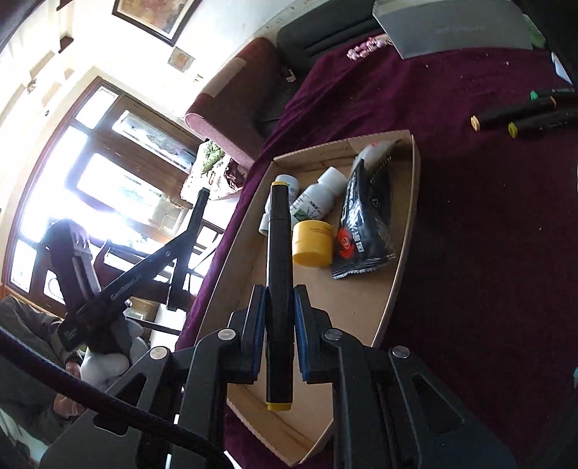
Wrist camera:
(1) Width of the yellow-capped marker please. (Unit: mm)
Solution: 12 millimetres
